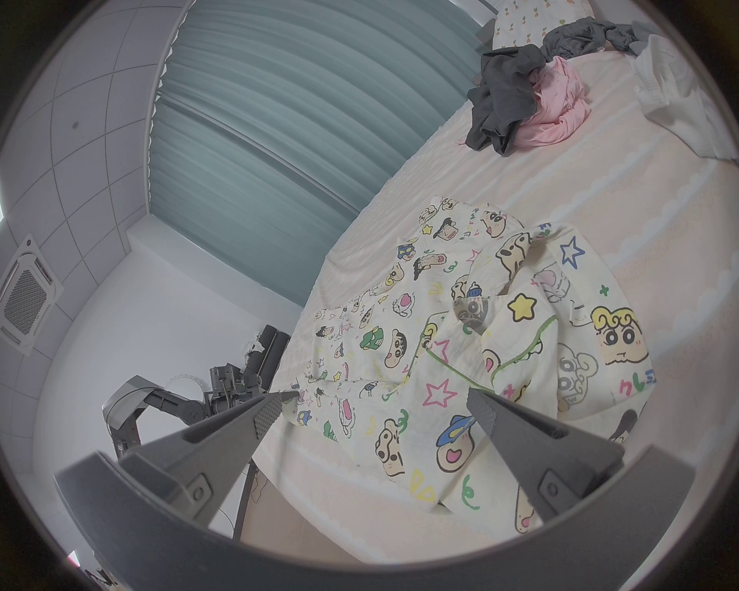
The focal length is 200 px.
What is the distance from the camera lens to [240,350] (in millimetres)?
2050

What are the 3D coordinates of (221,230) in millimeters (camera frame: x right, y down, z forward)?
(-1664, -732, 1854)

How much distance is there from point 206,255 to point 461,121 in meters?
2.889

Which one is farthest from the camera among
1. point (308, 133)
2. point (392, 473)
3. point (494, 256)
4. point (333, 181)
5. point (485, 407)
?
point (333, 181)

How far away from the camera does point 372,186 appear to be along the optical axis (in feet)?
4.762

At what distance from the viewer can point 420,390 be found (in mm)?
163

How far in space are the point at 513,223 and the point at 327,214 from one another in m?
1.705

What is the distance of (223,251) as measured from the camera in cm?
206.4

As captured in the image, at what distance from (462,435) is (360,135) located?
1.628m

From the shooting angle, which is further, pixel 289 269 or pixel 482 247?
pixel 289 269

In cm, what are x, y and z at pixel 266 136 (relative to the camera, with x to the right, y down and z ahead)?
(-80.4, -124.2, 118.1)

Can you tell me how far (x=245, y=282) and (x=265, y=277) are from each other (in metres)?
0.294

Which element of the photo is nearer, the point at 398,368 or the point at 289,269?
the point at 398,368

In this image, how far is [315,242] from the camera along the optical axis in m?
1.910

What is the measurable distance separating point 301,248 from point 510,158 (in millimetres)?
1987

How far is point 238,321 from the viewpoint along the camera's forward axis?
2139 millimetres

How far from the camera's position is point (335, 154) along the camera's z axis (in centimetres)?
129.0

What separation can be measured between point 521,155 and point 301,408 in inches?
24.80

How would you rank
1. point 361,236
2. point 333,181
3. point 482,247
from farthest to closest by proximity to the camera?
1. point 333,181
2. point 361,236
3. point 482,247

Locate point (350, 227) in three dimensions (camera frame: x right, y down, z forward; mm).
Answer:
(-135, -480, 1354)

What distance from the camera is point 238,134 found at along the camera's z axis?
114.7cm

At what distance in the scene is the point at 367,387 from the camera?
23.5 cm

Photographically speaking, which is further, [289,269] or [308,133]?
[289,269]
